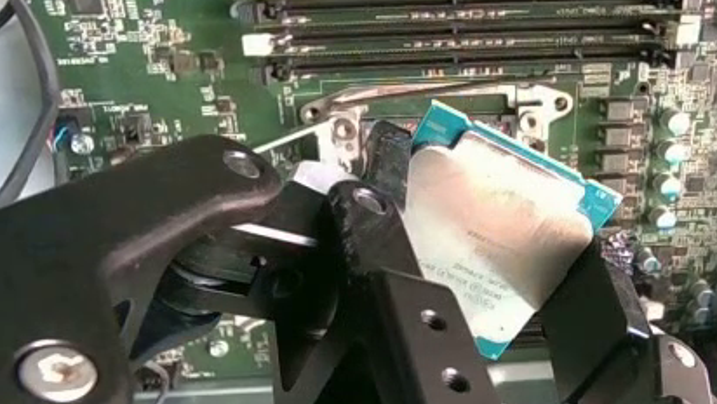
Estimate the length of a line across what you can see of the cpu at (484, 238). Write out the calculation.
True size ≈ 3.7 cm
Endpoints: (406, 197), (561, 280)
Apparent size = √((561 − 406)² + (280 − 197)²) = 176 px
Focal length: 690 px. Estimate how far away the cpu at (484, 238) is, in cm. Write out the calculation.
Depth = focal length × true size ÷ apparent size = 690 × 3.7 ÷ 176 = 14.5 cm
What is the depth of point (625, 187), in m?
0.28
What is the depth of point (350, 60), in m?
0.25
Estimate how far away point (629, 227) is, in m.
0.29
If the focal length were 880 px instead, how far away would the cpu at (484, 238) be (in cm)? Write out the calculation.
Depth = focal length × true size ÷ apparent size = 880 × 3.7 ÷ 176 = 18.5 cm
